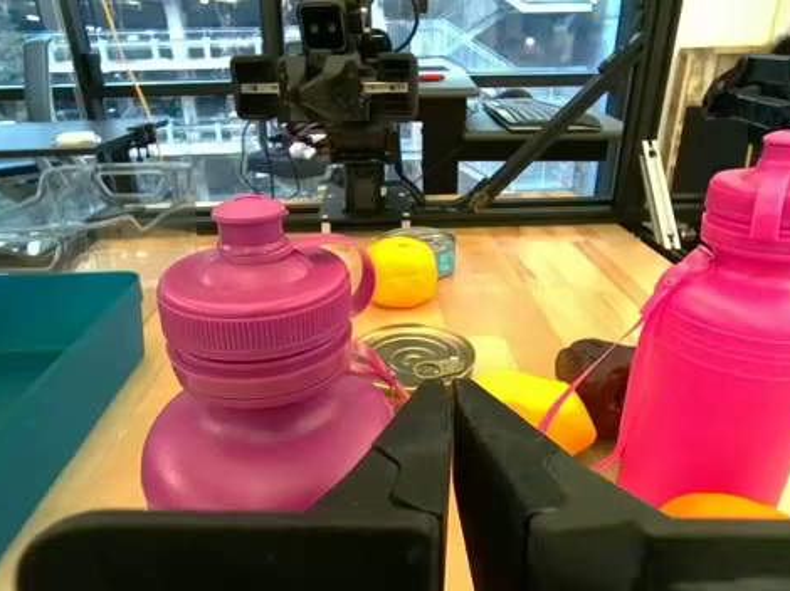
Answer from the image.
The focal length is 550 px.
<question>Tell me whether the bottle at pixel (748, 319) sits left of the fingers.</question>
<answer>No</answer>
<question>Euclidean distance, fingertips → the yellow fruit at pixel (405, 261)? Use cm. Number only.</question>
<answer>38.5</answer>
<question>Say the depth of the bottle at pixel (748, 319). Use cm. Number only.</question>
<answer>22.6</answer>
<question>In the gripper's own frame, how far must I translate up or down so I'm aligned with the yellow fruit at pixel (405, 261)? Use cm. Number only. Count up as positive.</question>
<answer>-7.3</answer>
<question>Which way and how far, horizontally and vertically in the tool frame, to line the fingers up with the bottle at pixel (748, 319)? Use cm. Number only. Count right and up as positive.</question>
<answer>(14.0, -2.7)</answer>
